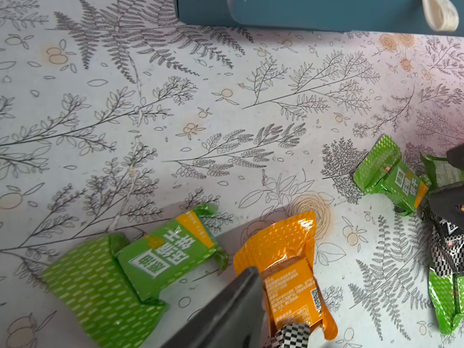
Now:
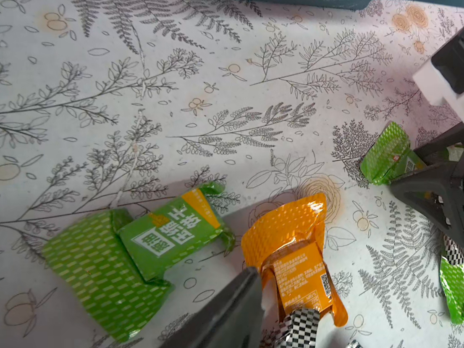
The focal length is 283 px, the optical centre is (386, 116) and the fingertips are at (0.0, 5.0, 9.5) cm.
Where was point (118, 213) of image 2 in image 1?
[115, 237]
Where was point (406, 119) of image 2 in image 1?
[394, 134]
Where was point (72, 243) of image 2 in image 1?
[71, 267]
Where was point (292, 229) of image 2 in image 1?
[283, 246]
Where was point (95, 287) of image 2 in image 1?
[93, 308]
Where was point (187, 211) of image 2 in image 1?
[181, 232]
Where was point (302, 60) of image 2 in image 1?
[292, 82]
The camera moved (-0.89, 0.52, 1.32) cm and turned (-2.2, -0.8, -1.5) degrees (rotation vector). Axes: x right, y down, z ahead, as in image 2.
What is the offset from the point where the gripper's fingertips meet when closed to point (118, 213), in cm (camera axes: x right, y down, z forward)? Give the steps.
Same point in image 1: (115, 237)
Lens distortion: small
Corrected for the turn = (115, 237) rotated by (2.2, 0.8, 1.5) degrees = (124, 216)
Parallax in x = 124 − 118 = 6 px, too small to triangulate
Depth by eye ≈ 16.0 cm
Right of the camera ≈ -15.2 cm
Down from the camera ≈ 5.1 cm
From the fingertips = (right, down, depth) − fingertips = (-15.2, 5.1, 16.0) − (0.0, 5.0, 9.5) = (-15.2, 0.1, 6.5) cm
Would the fingertips close on that exact spot? no
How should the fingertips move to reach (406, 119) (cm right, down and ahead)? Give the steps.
Same point in image 1: (394, 134)
Lens distortion: small
Corrected for the turn = (394, 134) rotated by (2.2, 0.8, 1.5) degrees = (398, 123)
Parallax in x = 398 − 406 = -8 px, too small to triangulate
Depth by eye ≈ 30.7 cm
Right of the camera = (x − centre x) × depth / focal length = (406 − 386) × 30.7 / 283 = 2.2 cm
Down from the camera = (y − centre y) × depth / focal length = (119 − 116) × 30.7 / 283 = 0.3 cm
From the fingertips = (right, down, depth) − fingertips = (2.2, 0.3, 30.7) − (0.0, 5.0, 9.5) = (2.2, -4.7, 21.2) cm
Would the fingertips close on that exact spot? no
